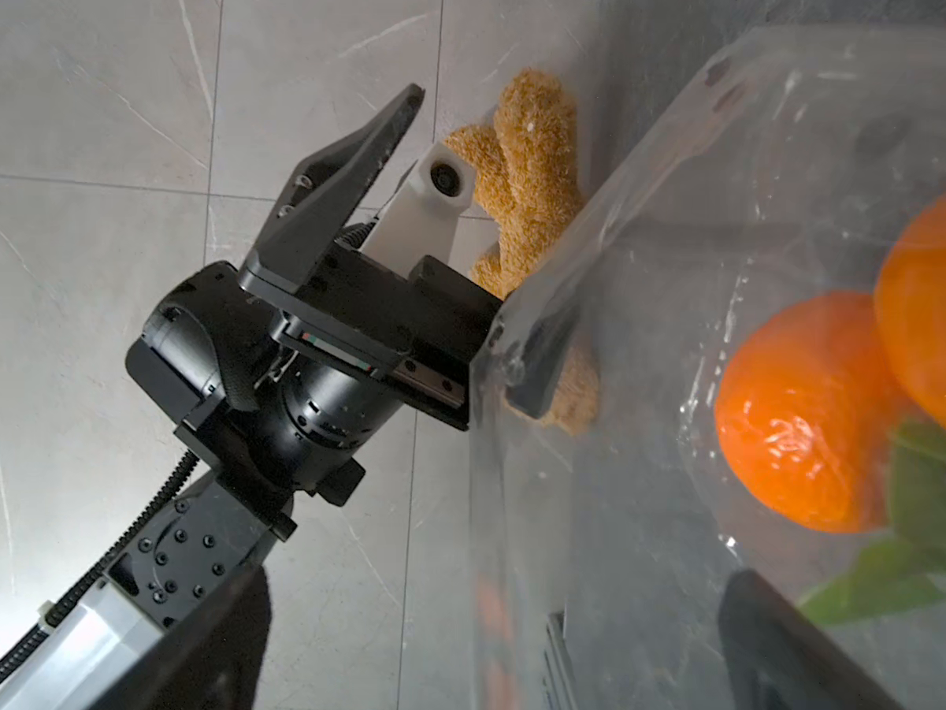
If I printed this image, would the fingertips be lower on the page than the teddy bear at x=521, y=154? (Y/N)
Y
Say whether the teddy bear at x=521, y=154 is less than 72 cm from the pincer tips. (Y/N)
Y
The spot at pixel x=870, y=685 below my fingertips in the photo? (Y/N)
Y
